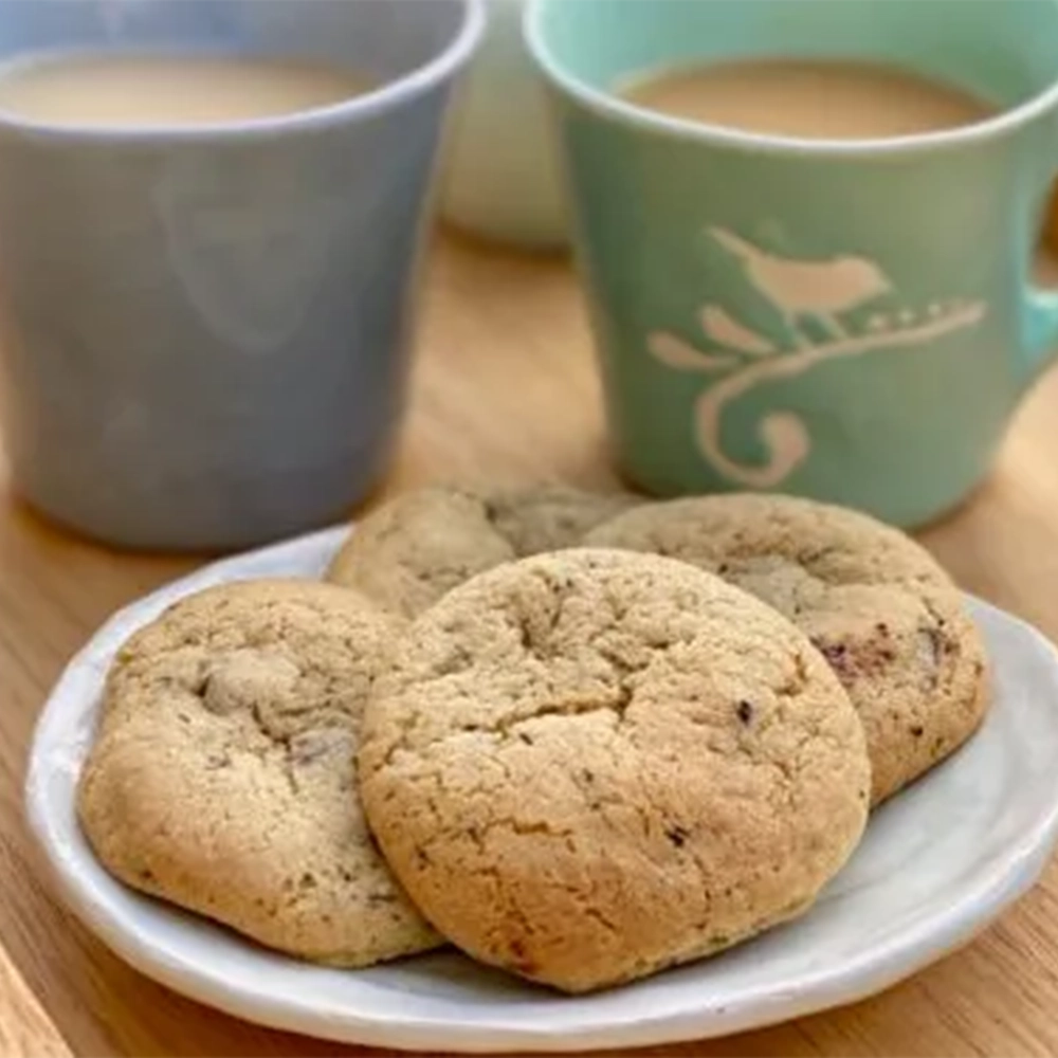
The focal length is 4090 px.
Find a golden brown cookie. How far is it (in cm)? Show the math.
Pixel: (609, 766)
Opposite edges: (360, 758), (868, 779)
Span in the image = sqrt((868 - 360)^2 + (779 - 758)^2) = 508 px
Real span ≈ 7.4 cm
Depth = focal length * real span / span in the image = 4090 * 7.4 / 508 = 59.6 cm
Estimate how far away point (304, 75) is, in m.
0.746
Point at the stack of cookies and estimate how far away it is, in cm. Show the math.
Pixel: (536, 730)
Opposite edges: (79, 794), (981, 667)
Span in the image = sqrt((981 - 79)^2 + (794 - 667)^2) = 911 px
Real span ≈ 13.6 cm
Depth = focal length * real span / span in the image = 4090 * 13.6 / 911 = 61.1 cm
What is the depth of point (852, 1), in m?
0.754
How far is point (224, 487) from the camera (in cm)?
71.3
